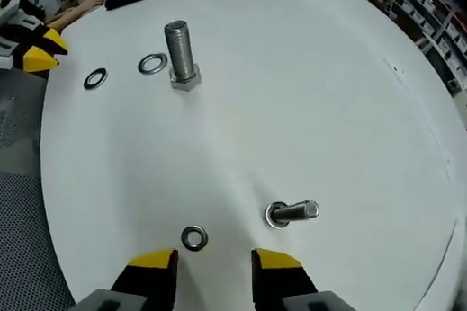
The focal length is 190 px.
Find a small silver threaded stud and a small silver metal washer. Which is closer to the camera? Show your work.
Small silver threaded stud: at (292, 214), depth ≈ 9.6 cm
Small silver metal washer: at (193, 238), depth ≈ 13.6 cm
Comparison: 9.6 < 13.6
Closer: small silver threaded stud
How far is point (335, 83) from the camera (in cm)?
17.6
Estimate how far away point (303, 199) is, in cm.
14.0
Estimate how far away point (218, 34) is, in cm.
20.5
